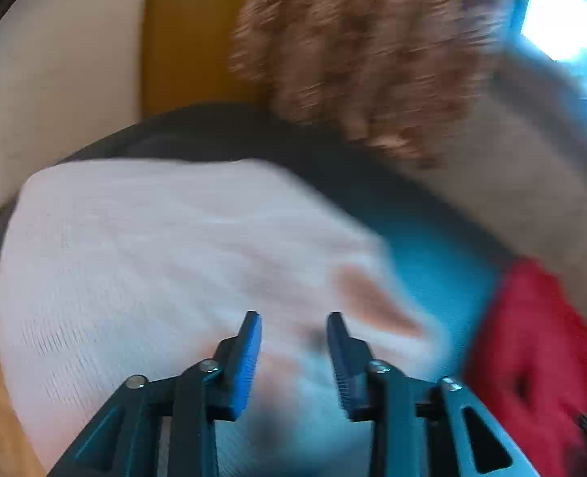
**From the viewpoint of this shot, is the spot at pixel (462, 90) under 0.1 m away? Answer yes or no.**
No

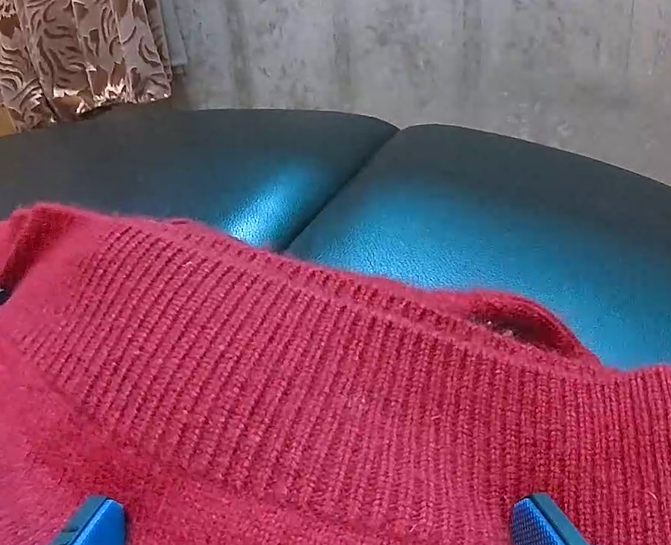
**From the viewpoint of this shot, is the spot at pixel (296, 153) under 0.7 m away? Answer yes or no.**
Yes

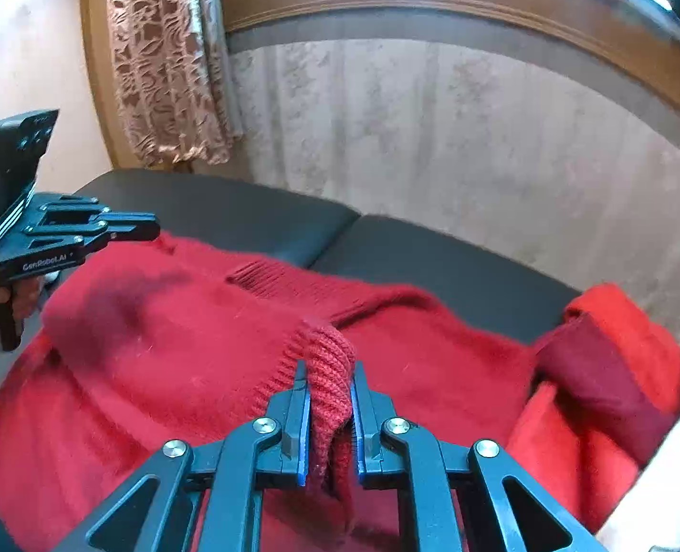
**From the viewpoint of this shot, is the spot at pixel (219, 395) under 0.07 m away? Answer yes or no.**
No

